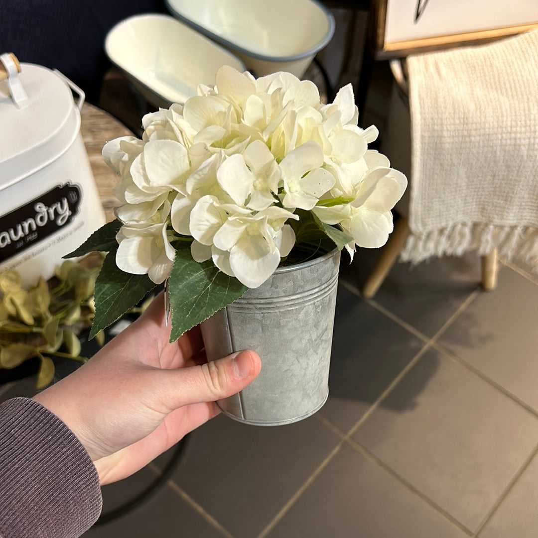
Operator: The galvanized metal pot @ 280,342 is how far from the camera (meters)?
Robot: 0.512 m
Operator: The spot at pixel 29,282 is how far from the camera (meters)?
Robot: 0.625 m
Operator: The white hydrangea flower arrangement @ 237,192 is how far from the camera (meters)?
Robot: 0.429 m
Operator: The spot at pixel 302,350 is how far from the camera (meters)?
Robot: 0.524 m
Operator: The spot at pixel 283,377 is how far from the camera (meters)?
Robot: 0.538 m
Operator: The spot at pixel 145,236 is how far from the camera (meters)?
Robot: 0.458 m
